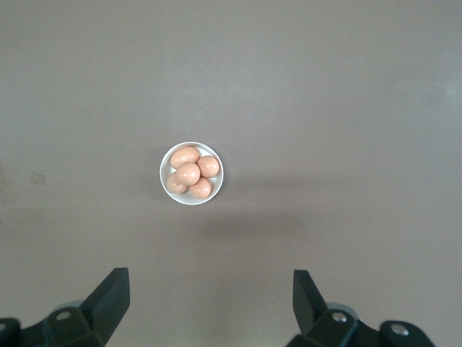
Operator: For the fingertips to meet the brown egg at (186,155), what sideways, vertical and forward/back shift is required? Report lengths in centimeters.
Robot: Estimate: 7.2 cm to the left, 5.4 cm up and 37.0 cm forward.
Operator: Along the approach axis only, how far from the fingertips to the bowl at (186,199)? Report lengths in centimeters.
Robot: Looks like 37.1 cm.
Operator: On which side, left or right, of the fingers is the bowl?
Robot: For the bowl, it's left.
